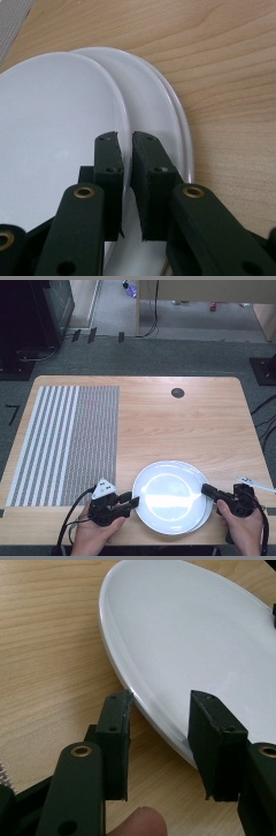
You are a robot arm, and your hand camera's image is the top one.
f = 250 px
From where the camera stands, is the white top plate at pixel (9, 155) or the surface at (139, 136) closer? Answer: The surface at (139, 136) is in front.
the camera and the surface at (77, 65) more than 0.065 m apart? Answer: Yes.
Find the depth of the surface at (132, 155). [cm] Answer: The surface at (132, 155) sits about 9.5 cm away.
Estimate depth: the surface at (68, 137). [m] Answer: The surface at (68, 137) sits about 0.166 m away.
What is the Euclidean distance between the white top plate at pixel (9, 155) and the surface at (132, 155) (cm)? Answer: Roughly 13.2 cm.
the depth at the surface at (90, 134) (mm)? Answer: About 155 mm from the camera.
